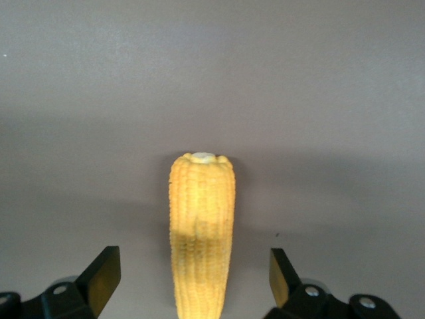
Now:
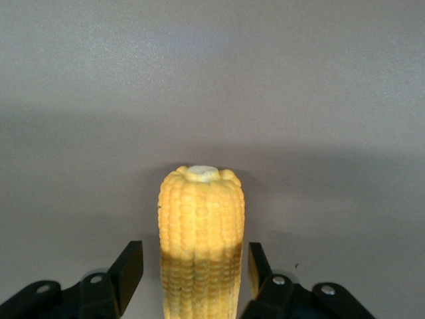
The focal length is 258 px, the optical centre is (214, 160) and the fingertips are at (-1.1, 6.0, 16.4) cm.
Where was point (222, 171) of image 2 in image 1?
[218, 156]
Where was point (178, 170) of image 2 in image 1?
[185, 155]
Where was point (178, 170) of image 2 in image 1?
[184, 155]
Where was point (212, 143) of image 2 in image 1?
[211, 136]
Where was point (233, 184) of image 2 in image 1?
[226, 166]
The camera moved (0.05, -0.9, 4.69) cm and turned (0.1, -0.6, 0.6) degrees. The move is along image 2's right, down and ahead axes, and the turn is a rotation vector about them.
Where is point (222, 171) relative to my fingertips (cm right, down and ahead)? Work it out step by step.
Same point in image 1: (218, 156)
Lens distortion: small, but the point shifts too little to triangulate reliably
Depth by eye ~ 15.8 cm
Right of the camera = (x - centre x) * depth / focal length = (222 - 214) * 15.8 / 258 = 0.5 cm
Down from the camera = (y - centre y) * depth / focal length = (171 - 160) * 15.8 / 258 = 0.7 cm
From the fingertips = (right, down, depth) - fingertips = (0.5, 0.7, 15.8) - (-1.1, 6.0, 16.4) = (1.6, -5.3, -0.6) cm
Would closing now pinch that exact spot? no
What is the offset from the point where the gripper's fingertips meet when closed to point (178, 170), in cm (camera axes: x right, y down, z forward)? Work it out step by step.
Same point in image 1: (185, 155)
Lens distortion: small
With the camera's turn undone = (185, 155) rotated by (-0.1, 0.6, -0.6) degrees = (188, 156)
Shift in y = 156 - 170 = -14 px
Pixels from centre = 156 - 160 = -4 px
Depth = (focal length * move down - pixels from centre * move ahead) / shift = (258 * (-0.9) - (-4) * 4.69) / (-14) = (-232.2 - (-18.76)) / (-14) = -213.44 / (-14) = 15.2 cm
Right of the camera = (x - centre x) * depth / focal length = (178 - 214) * 15.2 / 258 = -2.1 cm
Down from the camera = (y - centre y) * depth / focal length = (170 - 160) * 15.2 / 258 = 0.6 cm
From the fingertips = (right, down, depth) - fingertips = (-2.1, 0.6, 15.2) - (-1.1, 6.0, 16.4) = (-1.0, -5.4, -1.2) cm
Would closing now pinch that exact spot? no
